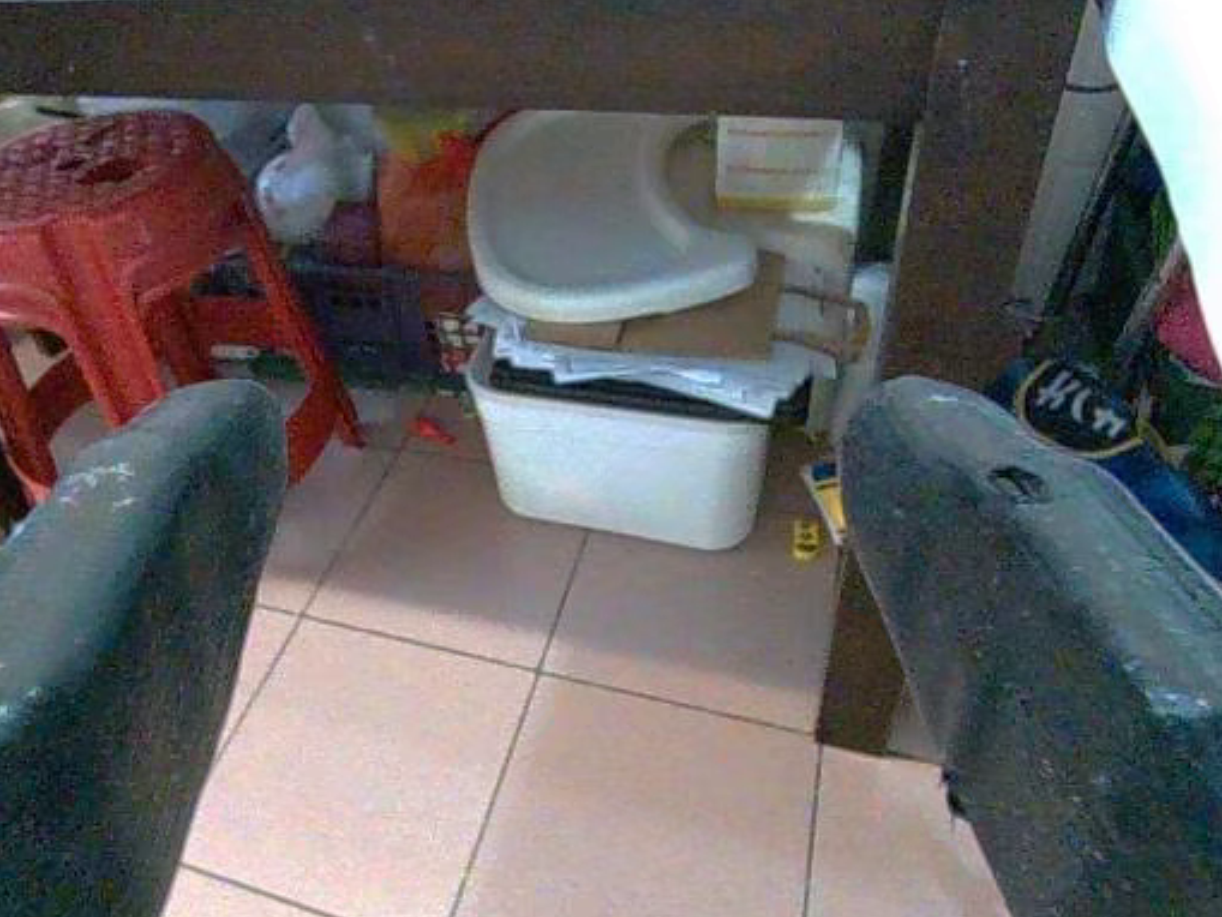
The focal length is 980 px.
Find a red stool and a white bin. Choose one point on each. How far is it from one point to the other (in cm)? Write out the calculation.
Red stool: pixel (78, 229), depth ≈ 84.9 cm
White bin: pixel (589, 464), depth ≈ 99.1 cm
Offset across the image ≈ 50.4 cm
Depth offset = 99.1 - 84.9 = 14.2 cm
Straight-line distance = sqrt(offset across the image^2 + depth offset^2) = sqrt(50.4^2 + 14.2^2) = 52.4 cm
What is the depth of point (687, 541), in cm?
102.1
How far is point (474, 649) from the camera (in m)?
0.970
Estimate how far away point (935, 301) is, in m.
0.543
